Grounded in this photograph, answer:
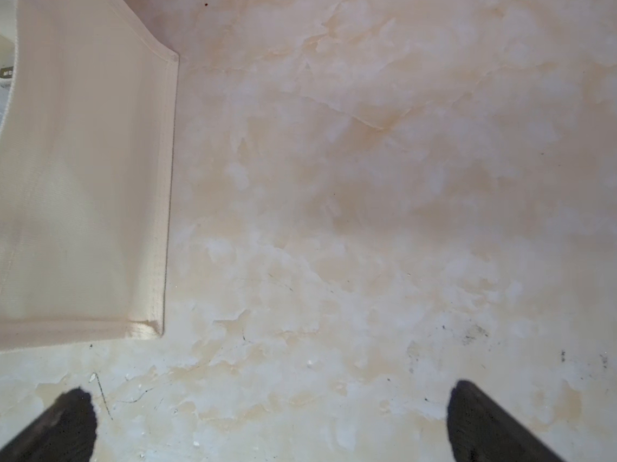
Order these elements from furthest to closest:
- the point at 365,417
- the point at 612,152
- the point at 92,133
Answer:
1. the point at 612,152
2. the point at 365,417
3. the point at 92,133

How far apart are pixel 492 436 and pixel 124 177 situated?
0.816 feet

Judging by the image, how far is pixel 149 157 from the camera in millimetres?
278

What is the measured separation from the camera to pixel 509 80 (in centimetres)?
30.1

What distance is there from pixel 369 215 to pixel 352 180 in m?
0.03

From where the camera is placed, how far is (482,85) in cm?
30.2

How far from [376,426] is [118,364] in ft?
0.64

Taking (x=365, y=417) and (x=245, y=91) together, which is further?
(x=245, y=91)

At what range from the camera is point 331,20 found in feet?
1.06

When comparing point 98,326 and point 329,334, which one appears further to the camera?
point 329,334

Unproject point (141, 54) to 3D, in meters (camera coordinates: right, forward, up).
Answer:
(-0.133, 0.268, 0.131)

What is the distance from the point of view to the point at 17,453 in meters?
0.07

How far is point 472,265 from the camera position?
27.9 centimetres

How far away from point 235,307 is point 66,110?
169 mm

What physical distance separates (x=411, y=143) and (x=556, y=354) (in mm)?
167

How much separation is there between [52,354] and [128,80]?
0.21 m

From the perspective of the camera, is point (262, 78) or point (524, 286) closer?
point (524, 286)

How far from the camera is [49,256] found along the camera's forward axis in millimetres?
191

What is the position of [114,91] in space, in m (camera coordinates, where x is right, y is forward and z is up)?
(-0.136, 0.237, 0.092)

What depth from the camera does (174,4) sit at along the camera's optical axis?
34.1 cm

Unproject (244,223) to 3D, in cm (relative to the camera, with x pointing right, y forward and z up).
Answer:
(-5.4, 29.3, 0.7)

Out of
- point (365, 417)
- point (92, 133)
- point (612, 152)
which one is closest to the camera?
point (92, 133)

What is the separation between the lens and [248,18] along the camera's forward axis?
331 millimetres
